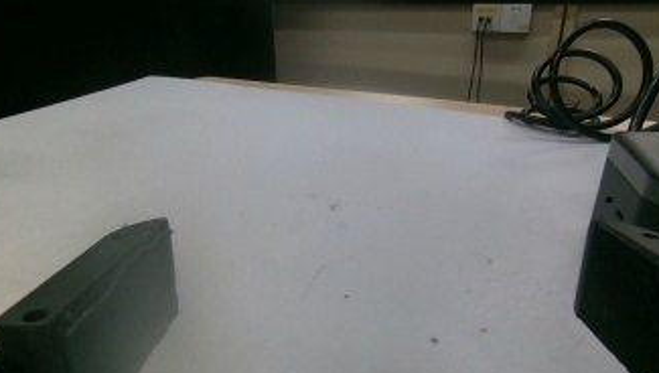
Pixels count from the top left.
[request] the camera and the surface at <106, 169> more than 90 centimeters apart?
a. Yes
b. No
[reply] b.
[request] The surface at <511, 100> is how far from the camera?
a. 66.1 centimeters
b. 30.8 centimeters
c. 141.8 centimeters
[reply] c.
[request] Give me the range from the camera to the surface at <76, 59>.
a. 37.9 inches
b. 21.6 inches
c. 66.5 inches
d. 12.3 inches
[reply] a.
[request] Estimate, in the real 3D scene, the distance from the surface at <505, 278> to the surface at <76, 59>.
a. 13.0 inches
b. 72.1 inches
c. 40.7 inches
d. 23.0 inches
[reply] c.
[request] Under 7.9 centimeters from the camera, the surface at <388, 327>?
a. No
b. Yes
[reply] a.
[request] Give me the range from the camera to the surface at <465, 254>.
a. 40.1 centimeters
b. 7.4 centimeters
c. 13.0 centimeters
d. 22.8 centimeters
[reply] d.
